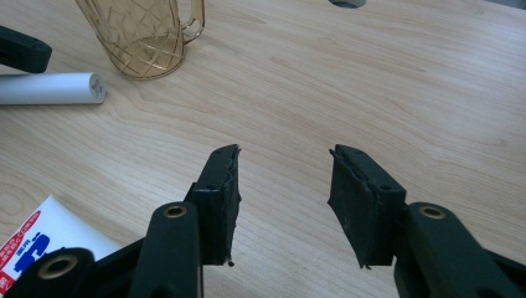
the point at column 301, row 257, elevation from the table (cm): 0.0
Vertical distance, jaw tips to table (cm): 7.6
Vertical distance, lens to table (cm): 17.3
